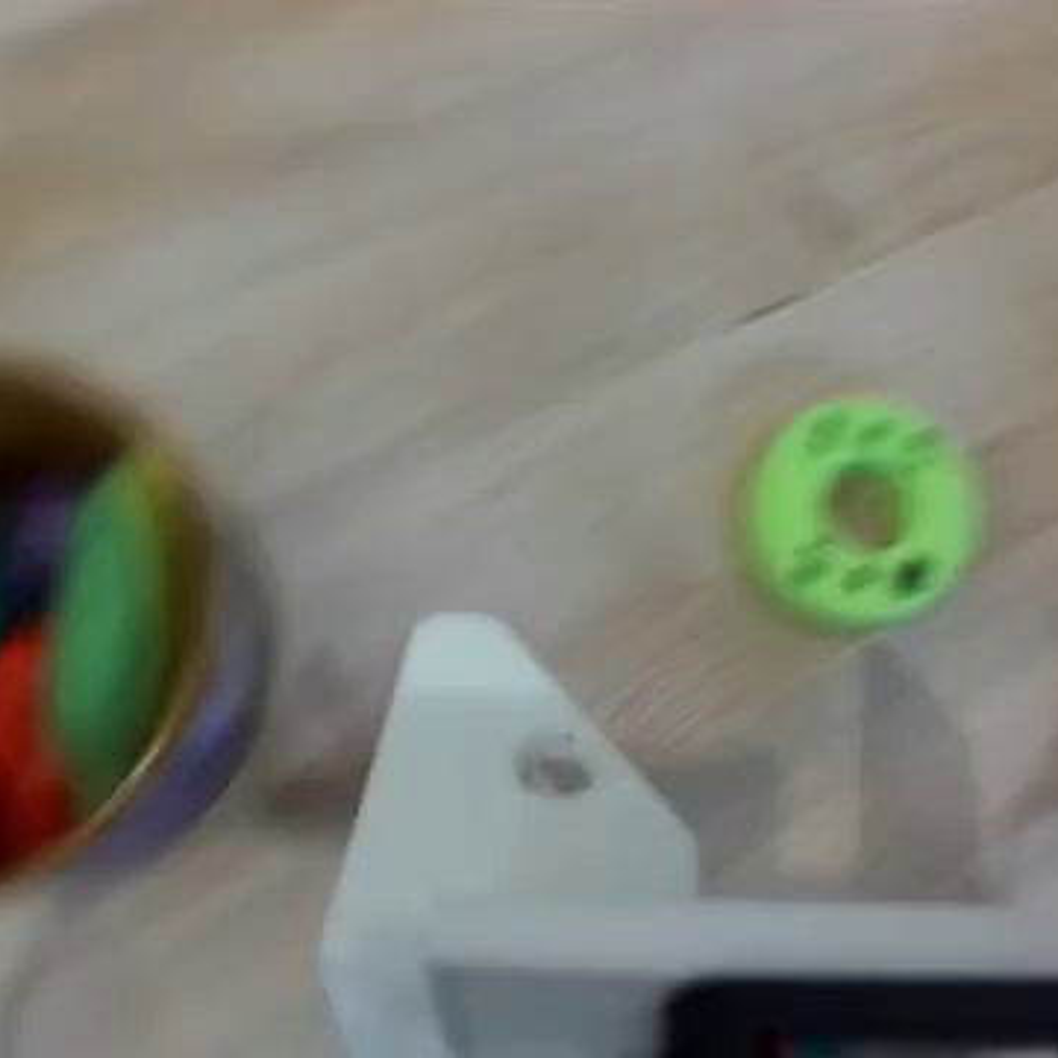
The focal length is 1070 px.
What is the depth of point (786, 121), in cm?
51.9
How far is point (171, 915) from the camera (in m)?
0.352
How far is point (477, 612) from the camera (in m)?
0.407
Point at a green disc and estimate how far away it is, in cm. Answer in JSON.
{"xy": [859, 504], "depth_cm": 45.2}
